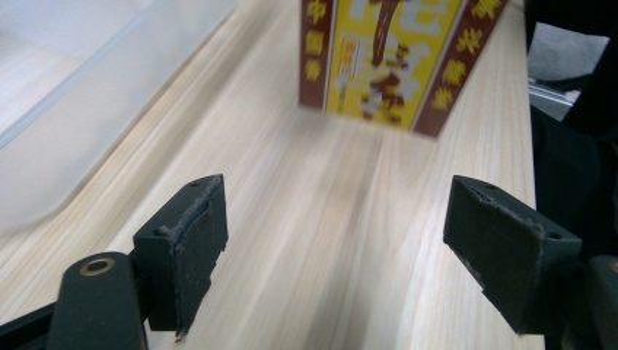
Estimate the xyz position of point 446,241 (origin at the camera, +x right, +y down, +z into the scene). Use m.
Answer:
(0.042, 0.020, 0.096)

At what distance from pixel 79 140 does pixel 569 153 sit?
1.205 feet

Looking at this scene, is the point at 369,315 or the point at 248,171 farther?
the point at 248,171

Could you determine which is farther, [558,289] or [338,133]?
[338,133]

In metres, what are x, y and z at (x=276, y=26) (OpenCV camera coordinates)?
(-0.025, -0.111, 0.236)

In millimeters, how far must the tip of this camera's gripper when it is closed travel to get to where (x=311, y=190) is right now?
51

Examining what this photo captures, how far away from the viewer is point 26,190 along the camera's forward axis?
12.7 centimetres

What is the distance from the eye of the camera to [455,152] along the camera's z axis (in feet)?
0.611

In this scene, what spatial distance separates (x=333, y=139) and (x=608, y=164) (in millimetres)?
261

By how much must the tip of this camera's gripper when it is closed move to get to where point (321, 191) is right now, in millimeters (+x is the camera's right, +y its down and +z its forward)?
(-3, 1, 50)

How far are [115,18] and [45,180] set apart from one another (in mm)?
147

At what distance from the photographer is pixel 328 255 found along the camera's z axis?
0.146 m

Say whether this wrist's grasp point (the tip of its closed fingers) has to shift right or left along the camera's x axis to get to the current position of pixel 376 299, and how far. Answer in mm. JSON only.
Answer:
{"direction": "right", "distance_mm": 20}

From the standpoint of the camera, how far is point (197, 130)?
6.97 inches

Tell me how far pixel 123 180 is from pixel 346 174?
113 millimetres

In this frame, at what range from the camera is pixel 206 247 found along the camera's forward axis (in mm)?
76

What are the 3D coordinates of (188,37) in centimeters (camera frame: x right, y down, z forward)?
(-7.2, -8.2, 18.8)

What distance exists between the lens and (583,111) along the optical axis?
0.340 m

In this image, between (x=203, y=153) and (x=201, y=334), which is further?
(x=203, y=153)

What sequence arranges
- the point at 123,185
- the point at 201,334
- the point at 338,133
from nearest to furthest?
the point at 201,334, the point at 123,185, the point at 338,133

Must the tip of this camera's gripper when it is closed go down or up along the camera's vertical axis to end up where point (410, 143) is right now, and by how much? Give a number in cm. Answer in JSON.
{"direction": "up", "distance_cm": 2.6}

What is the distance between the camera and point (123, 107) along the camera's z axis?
0.526ft

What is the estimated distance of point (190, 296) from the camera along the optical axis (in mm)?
69

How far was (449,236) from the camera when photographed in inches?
3.74

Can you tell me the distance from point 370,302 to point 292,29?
195mm

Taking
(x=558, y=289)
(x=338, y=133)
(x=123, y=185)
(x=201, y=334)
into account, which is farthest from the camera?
(x=338, y=133)

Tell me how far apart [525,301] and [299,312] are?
0.285ft
